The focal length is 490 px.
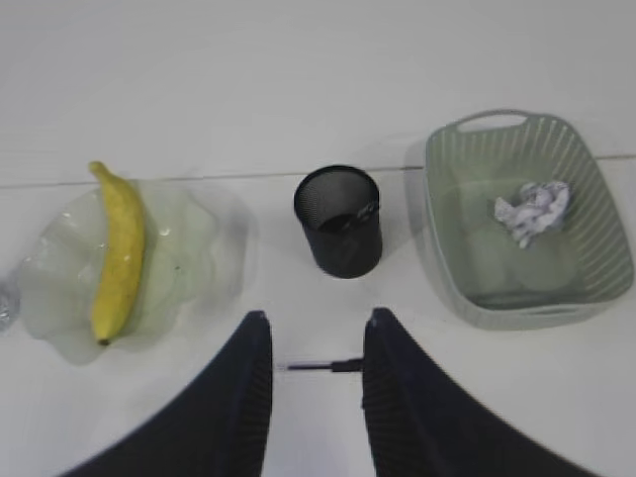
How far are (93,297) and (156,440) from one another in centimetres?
55.9

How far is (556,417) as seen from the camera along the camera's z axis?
0.445 m

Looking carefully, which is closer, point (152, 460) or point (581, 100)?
point (152, 460)

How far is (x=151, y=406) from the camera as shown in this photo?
1.688ft

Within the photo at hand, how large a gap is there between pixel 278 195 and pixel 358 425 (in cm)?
27.8

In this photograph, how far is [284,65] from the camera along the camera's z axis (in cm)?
71.3

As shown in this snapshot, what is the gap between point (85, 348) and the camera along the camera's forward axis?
0.518 metres

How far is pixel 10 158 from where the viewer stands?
717mm

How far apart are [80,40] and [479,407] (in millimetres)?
916

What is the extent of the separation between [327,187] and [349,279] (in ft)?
0.342

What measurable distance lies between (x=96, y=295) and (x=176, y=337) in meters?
0.098

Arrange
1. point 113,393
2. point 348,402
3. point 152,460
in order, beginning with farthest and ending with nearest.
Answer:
point 113,393
point 348,402
point 152,460

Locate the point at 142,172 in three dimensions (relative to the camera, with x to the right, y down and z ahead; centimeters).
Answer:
(-23.5, -8.9, 66.3)

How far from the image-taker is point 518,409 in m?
0.453

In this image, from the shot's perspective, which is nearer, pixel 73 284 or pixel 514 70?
pixel 73 284

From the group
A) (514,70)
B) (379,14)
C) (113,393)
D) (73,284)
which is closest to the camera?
(113,393)

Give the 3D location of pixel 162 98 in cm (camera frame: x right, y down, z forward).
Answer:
(-22.7, -20.5, 72.1)

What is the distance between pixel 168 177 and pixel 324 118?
0.719 feet

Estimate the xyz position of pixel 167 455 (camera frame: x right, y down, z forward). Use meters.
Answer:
(-0.019, 0.028, 0.066)

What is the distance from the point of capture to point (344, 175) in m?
0.496

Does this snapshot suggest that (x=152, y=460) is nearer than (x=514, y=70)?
Yes

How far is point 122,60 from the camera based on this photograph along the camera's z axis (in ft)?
2.544

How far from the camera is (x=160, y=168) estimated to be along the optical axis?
0.661 metres
